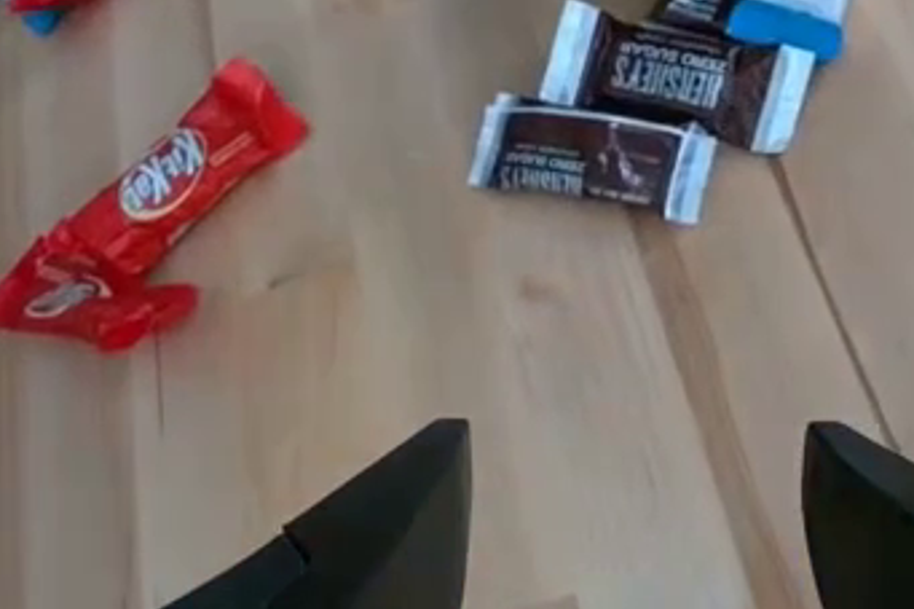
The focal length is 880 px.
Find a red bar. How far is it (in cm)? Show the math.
Location: (183, 173)
Edges: (104, 259), (274, 92)
Apparent size = √((274 - 104)² + (259 - 92)²) = 238 px
Real size ≈ 8.0 cm
Distance from the camera = focal length · real size / apparent size = 880 · 8.0 / 238 = 29.6 cm
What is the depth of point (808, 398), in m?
0.227
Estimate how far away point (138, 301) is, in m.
0.276
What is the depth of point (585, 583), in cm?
22.8
